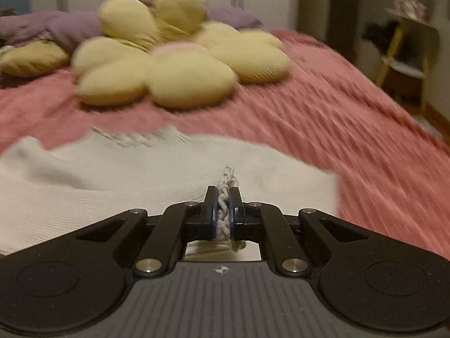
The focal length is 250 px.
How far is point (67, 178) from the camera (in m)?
0.242
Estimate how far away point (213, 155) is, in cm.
29.0
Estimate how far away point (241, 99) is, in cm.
40.8
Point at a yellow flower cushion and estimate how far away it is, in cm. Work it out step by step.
Position in the image: (190, 79)
Opposite edges: (148, 85), (235, 74)
Apparent span = sqrt((235 - 148)^2 + (85 - 74)^2) = 88 px
Actual span: about 15.0 cm
Depth = focal length * actual span / apparent span = 250 * 15.0 / 88 = 42.6 cm
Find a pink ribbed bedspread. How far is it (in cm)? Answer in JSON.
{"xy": [404, 186], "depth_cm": 23.5}
